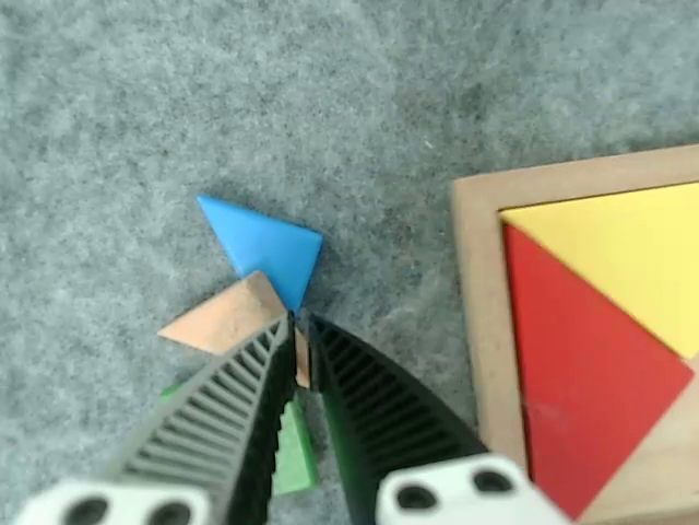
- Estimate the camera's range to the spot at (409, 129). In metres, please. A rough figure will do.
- About 0.14 metres from the camera.
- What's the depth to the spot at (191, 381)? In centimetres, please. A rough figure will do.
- Estimated at 10 centimetres.
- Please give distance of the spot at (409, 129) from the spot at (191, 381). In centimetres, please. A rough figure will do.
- About 9 centimetres, straight-line.
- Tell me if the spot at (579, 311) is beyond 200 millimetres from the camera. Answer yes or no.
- no
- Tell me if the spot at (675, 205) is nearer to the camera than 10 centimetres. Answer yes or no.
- no
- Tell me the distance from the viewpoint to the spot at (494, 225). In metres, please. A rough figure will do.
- It's roughly 0.13 metres from the lens.
